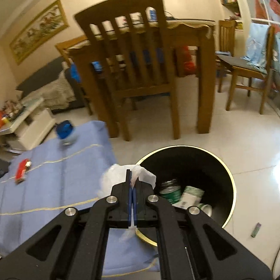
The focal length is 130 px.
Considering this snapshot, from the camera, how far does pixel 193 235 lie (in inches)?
2.03

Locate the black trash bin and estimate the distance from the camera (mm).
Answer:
(211,163), 291 mm

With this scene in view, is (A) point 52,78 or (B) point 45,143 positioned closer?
(B) point 45,143

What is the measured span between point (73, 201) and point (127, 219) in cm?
23.1

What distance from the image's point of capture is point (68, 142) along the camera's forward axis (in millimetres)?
364

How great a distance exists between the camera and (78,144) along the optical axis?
0.368 meters

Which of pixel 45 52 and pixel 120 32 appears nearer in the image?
pixel 120 32

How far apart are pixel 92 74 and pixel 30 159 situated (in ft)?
1.935

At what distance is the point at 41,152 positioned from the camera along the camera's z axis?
369 millimetres

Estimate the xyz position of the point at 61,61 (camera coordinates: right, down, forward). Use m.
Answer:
(-1.328, -1.365, 1.688)

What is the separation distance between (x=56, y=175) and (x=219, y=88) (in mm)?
1642

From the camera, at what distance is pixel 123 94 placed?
0.729 m

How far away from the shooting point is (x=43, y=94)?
147.3 centimetres

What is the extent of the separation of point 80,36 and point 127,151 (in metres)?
1.350

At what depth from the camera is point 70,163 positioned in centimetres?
31.6

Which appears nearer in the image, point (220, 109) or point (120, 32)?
point (120, 32)

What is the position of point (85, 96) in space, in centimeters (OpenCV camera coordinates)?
(-56.2, -46.3, 125.6)

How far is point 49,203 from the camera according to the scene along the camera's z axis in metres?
0.231
